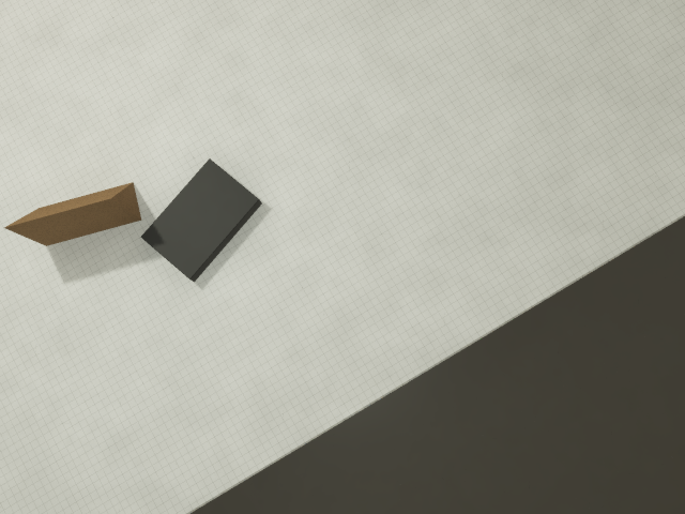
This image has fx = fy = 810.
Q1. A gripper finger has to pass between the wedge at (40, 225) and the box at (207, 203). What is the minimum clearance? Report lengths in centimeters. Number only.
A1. 2

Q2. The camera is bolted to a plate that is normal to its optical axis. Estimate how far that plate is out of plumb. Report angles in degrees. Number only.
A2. 80

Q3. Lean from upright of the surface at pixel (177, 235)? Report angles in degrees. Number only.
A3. 90

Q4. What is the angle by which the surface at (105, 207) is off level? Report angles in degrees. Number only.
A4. 90

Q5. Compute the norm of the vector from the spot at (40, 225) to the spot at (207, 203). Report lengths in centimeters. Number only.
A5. 19

